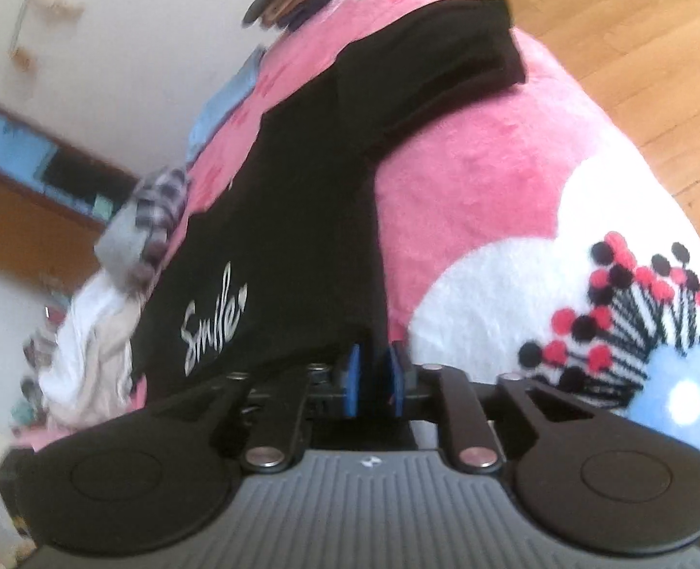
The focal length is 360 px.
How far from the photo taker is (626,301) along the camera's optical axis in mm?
95

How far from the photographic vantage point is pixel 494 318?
12.9cm

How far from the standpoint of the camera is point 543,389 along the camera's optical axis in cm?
7.6

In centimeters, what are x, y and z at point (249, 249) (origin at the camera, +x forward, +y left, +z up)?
(31.5, 9.0, 3.1)

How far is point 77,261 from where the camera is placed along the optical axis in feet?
6.744

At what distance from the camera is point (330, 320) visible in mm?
186

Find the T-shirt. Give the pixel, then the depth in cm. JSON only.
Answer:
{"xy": [292, 209], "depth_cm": 27.1}

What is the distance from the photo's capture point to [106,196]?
2.183 m

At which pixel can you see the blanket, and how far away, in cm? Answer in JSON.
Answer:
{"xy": [462, 185], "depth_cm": 16.0}

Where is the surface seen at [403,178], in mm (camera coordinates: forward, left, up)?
(191, -29, 58)

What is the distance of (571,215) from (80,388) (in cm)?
82.1

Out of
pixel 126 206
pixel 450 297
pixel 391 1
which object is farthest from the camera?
pixel 126 206

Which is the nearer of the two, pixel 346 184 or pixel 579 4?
pixel 346 184

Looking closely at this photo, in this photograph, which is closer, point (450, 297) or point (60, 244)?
point (450, 297)

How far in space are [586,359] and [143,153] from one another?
90.99 inches

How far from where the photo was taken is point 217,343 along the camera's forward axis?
313 mm

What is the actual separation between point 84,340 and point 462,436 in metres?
0.794

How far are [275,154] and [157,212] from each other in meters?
0.400

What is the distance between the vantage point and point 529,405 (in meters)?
0.070
